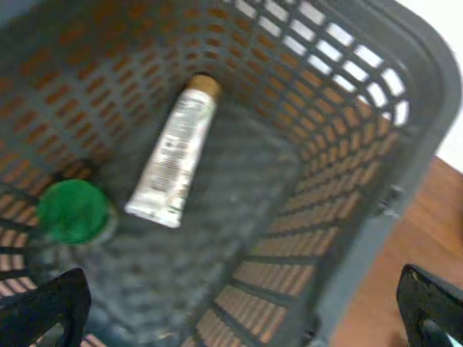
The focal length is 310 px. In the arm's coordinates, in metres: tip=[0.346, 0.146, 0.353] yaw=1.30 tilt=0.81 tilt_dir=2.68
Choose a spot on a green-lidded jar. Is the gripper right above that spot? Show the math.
Green-lidded jar: at (71, 209)
Where the gripper would land: (193, 282)
Offset right in the image: about -0.135 m
Offset up in the image: about 0.070 m
Image right, in the arm's axes = (cos(yaw), sin(yaw)) = (cos(1.30), sin(1.30)) = (0.267, 0.964)
Image up, in the arm's axes = (-sin(yaw), cos(yaw)) = (-0.964, 0.267)
Move = offset right * image right + offset up * image up = -0.135 * (0.267, 0.964) + 0.070 * (-0.964, 0.267) = (-0.104, -0.111) m
Target = tip + move = (0.346, 0.146) + (-0.104, -0.111) = (0.242, 0.035) m
Distance to move = sqrt((-0.104)^2 + (-0.111)^2) = 0.152 m
Lined up (within 0.02 m)? 0.152 >= 0.02, so no
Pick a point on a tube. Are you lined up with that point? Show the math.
Tube: at (173, 153)
Where the gripper would land: (193, 282)
Offset right in the image: about -0.040 m
Offset up in the image: about 0.162 m
Image right, in the arm's axes = (cos(yaw), sin(yaw)) = (cos(1.30), sin(1.30)) = (0.267, 0.964)
Image up, in the arm's axes = (-sin(yaw), cos(yaw)) = (-0.964, 0.267)
Move = offset right * image right + offset up * image up = -0.040 * (0.267, 0.964) + 0.162 * (-0.964, 0.267) = (-0.167, 0.005) m
Target = tip + move = (0.346, 0.146) + (-0.167, 0.005) = (0.179, 0.151) m
Distance to move = sqrt((-0.167)^2 + 0.005^2) = 0.167 m
Lined up (within 0.02 m)? 0.167 >= 0.02, so no
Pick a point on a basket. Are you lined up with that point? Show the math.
Basket: at (399, 125)
Where the gripper would land: (193, 282)
Offset right in the image: about 0.162 m
Offset up in the image: about 0.133 m
Image right, in the arm's axes = (cos(yaw), sin(yaw)) = (cos(1.30), sin(1.30)) = (0.267, 0.964)
Image up, in the arm's axes = (-sin(yaw), cos(yaw)) = (-0.964, 0.267)
Move = offset right * image right + offset up * image up = 0.162 * (0.267, 0.964) + 0.133 * (-0.964, 0.267) = (-0.085, 0.192) m
Target = tip + move = (0.346, 0.146) + (-0.085, 0.192) = (0.261, 0.338) m
Distance to move = sqrt((-0.085)^2 + 0.192^2) = 0.210 m
Lined up (within 0.02 m)? 0.210 >= 0.02, so no
